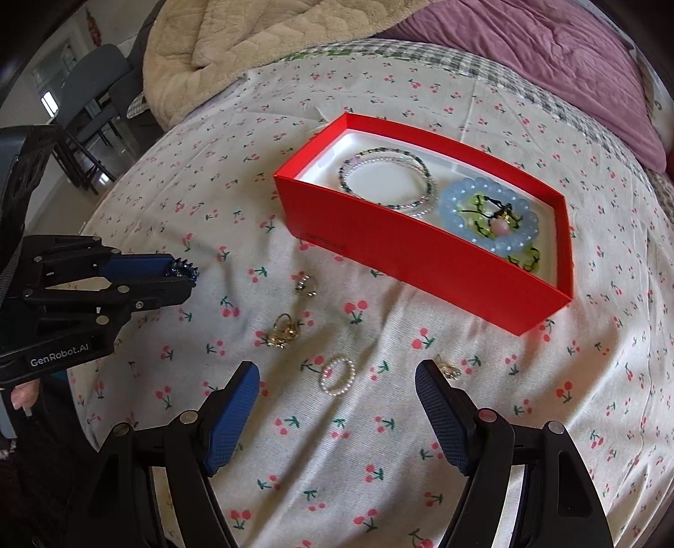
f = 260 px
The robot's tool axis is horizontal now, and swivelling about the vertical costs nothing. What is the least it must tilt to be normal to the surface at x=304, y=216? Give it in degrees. 2°
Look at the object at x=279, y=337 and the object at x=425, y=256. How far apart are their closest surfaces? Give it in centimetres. 5 cm
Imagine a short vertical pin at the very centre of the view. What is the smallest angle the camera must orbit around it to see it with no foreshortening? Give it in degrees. 61°
